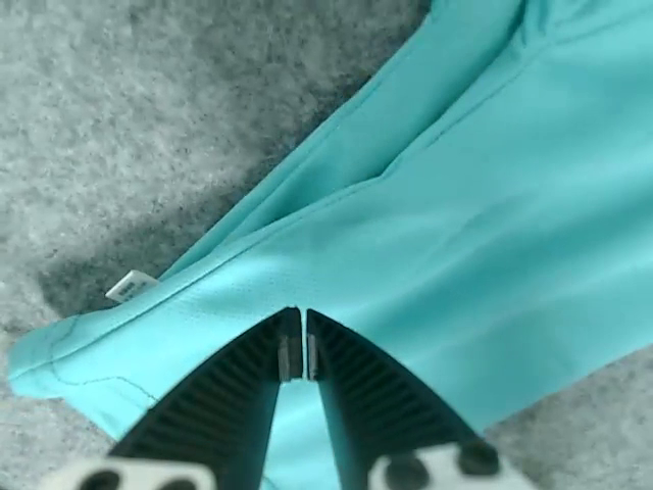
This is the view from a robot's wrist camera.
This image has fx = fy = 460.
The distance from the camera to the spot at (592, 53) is 13 centimetres.
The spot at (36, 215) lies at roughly 15 centimetres from the camera.
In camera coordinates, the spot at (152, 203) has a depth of 15 centimetres.
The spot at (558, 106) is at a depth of 13 centimetres.
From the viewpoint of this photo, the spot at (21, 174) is 14 centimetres away.
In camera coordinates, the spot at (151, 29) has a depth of 12 centimetres.
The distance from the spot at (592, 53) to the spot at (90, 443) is 23 centimetres.
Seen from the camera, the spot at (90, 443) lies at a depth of 20 centimetres.
